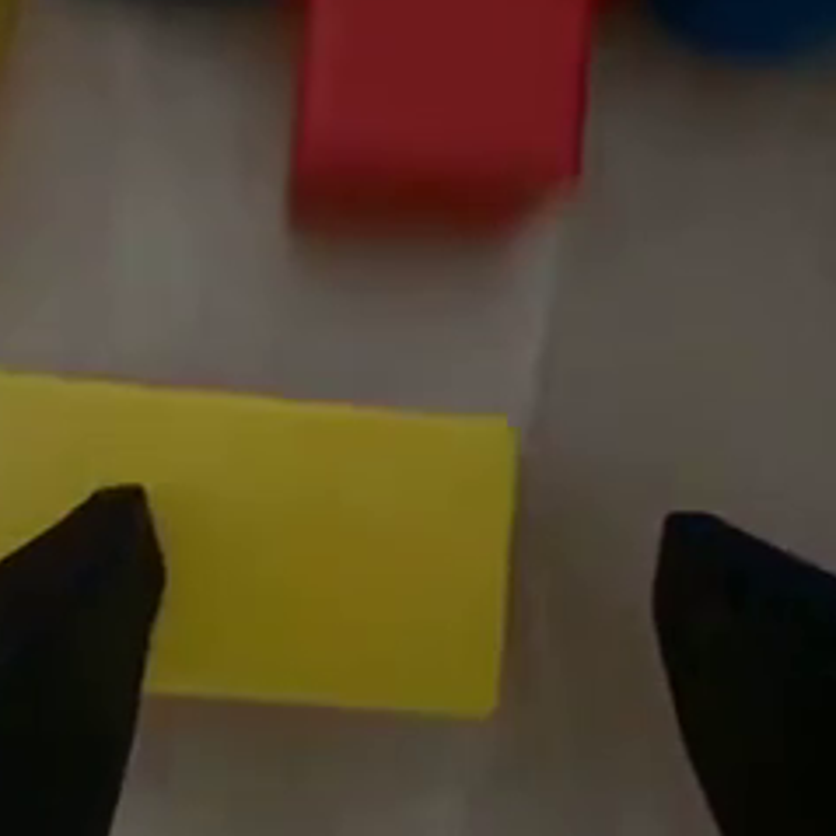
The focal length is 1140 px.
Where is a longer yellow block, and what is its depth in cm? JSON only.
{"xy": [334, 508], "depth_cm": 10.8}
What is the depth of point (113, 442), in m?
0.107
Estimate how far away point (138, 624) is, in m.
0.102
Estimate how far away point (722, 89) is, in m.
0.145
